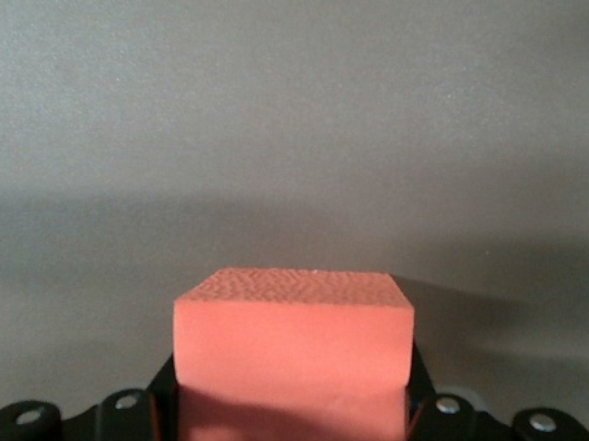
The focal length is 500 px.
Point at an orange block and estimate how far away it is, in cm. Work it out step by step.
Position in the image: (294, 357)
Edges: (177, 377), (407, 377)
Size in pixels = 407 − 177 = 230 px
True size ≈ 5.7 cm
Distance from the camera = focal length × true size / size in pixels = 500 × 5.7 / 230 = 12.4 cm
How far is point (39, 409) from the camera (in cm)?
11.0
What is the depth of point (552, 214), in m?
0.17
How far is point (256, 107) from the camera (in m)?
0.18
